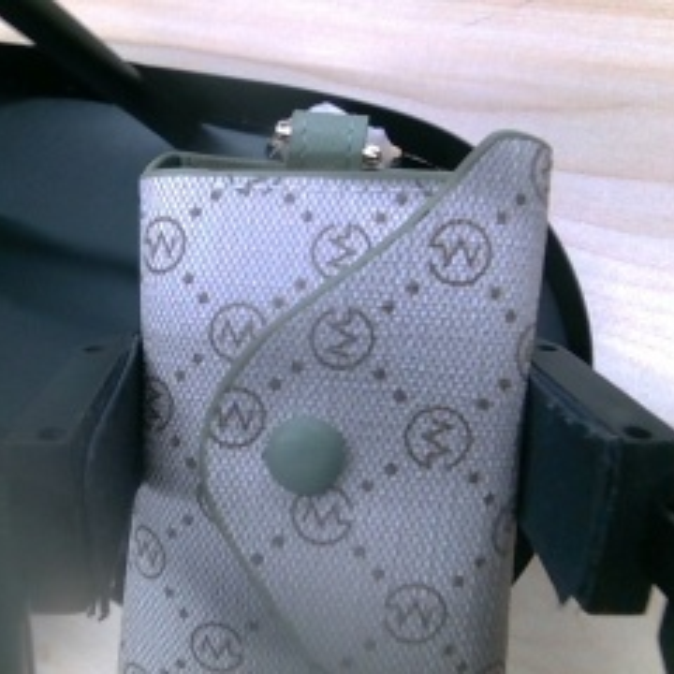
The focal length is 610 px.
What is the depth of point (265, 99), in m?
0.184
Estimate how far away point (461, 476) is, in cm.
8.1
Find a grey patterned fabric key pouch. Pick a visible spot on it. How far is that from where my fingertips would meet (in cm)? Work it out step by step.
Where the fingertips would meet: pixel (305, 372), depth ~ 11.2 cm
Grey patterned fabric key pouch: pixel (344, 276), depth ~ 8.0 cm
Forward = object depth - fingertip depth = 8.0 - 11.2 = -3.2 cm
Right of the fingertips ~ 0.3 cm
Down from the fingertips ~ -1.4 cm
Total distance = sqrt(forward**2 + right**2 + down**2) = sqrt((-3.2)**2 + 0.3**2 + (-1.4)**2) = 3.5 cm
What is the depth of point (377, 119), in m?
0.171
